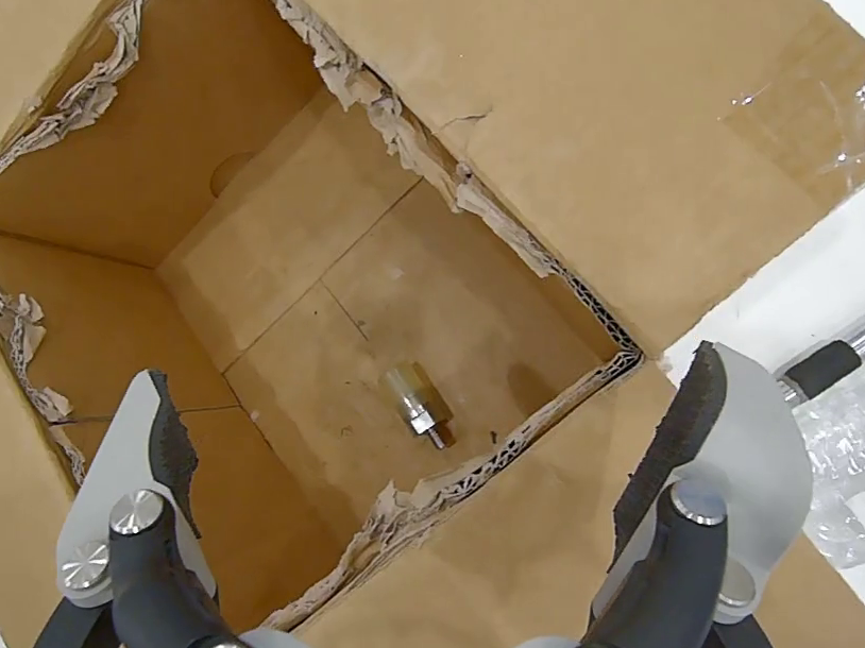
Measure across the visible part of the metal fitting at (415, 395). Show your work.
Physical size: about 6.3 cm
Endpoints: (397, 366), (447, 446)
Size in pixels = sqrt((447 - 397)^2 + (446 - 366)^2) = 94 px
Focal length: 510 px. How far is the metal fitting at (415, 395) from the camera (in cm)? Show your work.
Distance from the camera = focal length * physical size / size in pixels = 510 * 6.3 / 94 = 34.2 cm
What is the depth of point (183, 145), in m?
0.347
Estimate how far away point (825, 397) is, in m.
0.264
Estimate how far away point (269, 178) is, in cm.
39.5
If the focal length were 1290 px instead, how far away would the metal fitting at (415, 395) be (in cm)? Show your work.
Distance from the camera = focal length * physical size / size in pixels = 1290 * 6.3 / 94 = 86.5 cm
